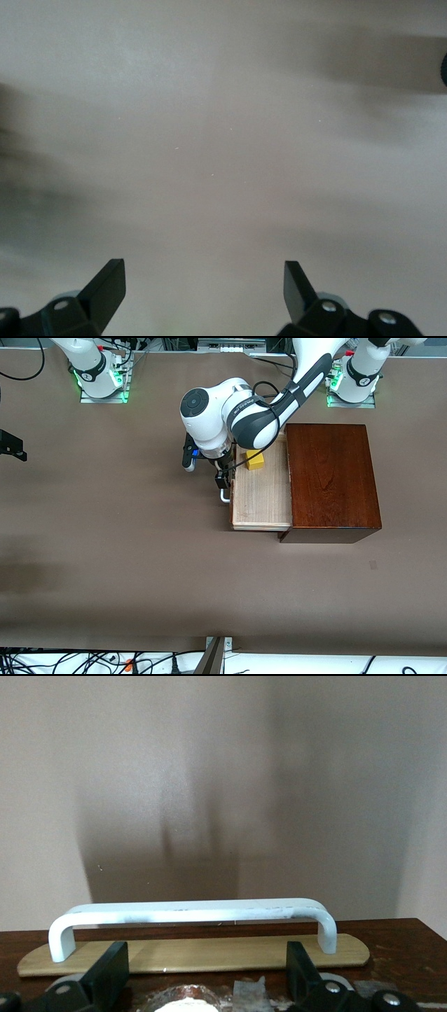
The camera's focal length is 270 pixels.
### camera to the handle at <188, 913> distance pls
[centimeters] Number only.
15.5

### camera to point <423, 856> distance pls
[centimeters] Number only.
29.6

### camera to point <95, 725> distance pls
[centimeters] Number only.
25.8

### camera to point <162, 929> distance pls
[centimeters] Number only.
19.0

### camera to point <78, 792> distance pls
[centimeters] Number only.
27.7

